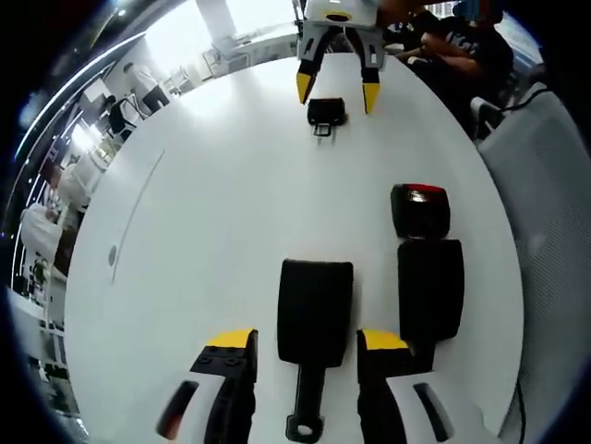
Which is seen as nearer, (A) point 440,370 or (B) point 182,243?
(A) point 440,370

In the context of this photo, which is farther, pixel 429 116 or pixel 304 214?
pixel 429 116

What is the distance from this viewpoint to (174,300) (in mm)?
167

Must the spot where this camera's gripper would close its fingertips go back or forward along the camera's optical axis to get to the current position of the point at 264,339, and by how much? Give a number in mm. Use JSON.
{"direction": "forward", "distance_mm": 27}

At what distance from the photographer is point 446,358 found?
108 millimetres

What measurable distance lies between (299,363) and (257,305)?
60mm

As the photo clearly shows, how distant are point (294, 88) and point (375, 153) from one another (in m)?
0.23

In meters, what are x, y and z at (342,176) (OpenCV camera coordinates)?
(0.038, -0.061, 0.191)

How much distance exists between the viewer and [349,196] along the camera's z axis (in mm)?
181

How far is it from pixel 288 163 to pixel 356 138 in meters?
0.09

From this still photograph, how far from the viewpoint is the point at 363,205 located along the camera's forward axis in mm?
175

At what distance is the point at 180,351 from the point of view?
0.14 metres

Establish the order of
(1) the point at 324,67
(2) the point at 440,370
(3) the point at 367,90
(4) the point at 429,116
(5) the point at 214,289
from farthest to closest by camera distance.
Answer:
1. (1) the point at 324,67
2. (4) the point at 429,116
3. (3) the point at 367,90
4. (5) the point at 214,289
5. (2) the point at 440,370

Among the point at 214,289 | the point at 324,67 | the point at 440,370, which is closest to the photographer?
the point at 440,370

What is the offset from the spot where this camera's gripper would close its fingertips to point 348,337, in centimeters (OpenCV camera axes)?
(3.0, 1.9, 1.8)

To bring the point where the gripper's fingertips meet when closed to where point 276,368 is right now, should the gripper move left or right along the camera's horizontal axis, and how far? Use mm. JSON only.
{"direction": "left", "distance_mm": 26}

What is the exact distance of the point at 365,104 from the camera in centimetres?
21.2

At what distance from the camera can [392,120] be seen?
219mm

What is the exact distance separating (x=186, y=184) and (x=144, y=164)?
8.28 inches

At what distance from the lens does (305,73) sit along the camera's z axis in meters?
0.19

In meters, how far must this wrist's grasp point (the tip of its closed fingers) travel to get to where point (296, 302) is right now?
0.02

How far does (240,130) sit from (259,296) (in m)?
0.24

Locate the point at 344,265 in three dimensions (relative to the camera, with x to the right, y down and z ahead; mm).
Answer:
(27, 20, 130)

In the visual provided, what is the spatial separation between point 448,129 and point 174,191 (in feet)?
1.36

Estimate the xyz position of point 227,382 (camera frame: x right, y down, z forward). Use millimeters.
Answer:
(-29, 54, 54)

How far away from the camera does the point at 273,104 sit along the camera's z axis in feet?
0.90
